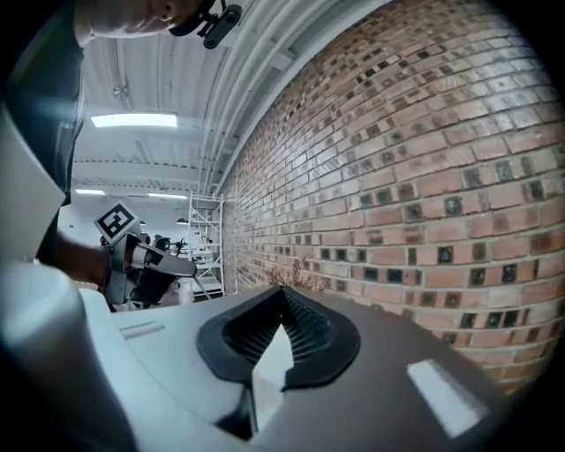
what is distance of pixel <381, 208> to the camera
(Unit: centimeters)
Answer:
In this image, the depth of pixel <381, 208> is roughly 35.8 cm.
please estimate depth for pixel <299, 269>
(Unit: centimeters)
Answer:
Measured from the camera, pixel <299, 269> is 65.2 cm away.
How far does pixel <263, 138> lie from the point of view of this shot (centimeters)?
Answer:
In this image, the depth of pixel <263, 138> is roughly 109.4 cm.
